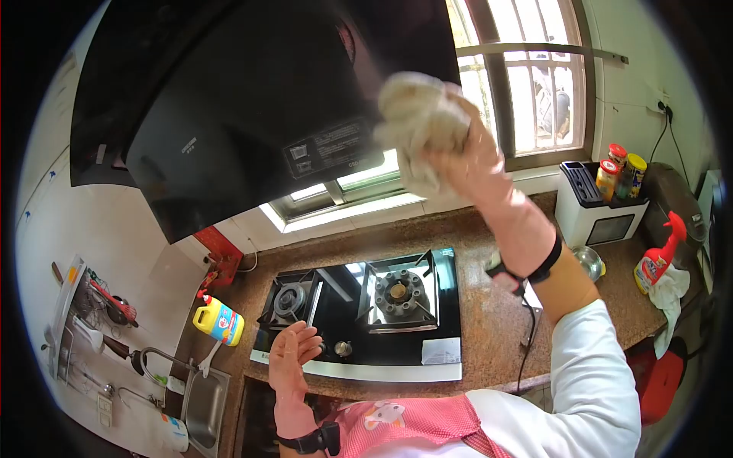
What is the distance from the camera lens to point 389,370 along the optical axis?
0.523 meters

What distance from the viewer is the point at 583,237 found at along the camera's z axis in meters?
0.510

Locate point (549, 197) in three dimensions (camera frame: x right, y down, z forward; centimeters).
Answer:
(59.0, -14.0, 60.4)

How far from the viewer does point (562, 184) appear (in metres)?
0.501

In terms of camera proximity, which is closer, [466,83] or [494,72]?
[494,72]

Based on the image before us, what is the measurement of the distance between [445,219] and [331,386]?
0.623 m

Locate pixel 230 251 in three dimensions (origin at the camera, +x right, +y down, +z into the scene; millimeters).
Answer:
(-714, 62, 1017)

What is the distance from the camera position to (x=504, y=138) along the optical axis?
0.548 m

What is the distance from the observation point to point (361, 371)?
0.552 m

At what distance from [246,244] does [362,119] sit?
3.163 feet

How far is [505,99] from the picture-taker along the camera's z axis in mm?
472

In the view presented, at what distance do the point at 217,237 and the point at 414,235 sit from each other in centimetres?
93.0

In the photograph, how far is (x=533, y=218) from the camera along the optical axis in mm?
208

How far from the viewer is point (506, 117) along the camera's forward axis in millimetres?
508

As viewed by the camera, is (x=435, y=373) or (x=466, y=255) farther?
(x=466, y=255)

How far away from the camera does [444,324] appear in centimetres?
55.2

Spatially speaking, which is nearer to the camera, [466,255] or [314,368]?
[314,368]

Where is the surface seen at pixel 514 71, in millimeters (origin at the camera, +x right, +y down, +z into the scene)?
(444, -524, 485)

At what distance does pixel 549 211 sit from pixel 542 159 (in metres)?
0.182

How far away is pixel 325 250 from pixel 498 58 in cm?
87.5

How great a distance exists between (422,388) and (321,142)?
56.1cm
